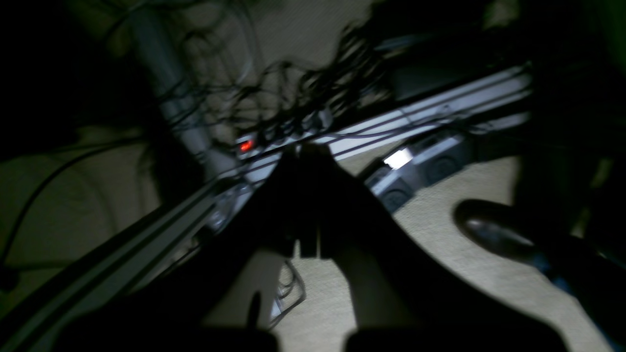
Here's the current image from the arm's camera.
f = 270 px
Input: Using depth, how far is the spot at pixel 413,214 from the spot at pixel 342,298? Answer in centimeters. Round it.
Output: Roughly 29 cm.
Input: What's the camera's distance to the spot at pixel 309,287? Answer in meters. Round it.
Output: Close to 0.69 m.
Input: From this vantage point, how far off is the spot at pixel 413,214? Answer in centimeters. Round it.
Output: The camera is 62 cm from the spot at pixel 413,214.
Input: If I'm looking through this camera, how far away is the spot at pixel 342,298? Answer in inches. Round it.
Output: Looks like 27 in.
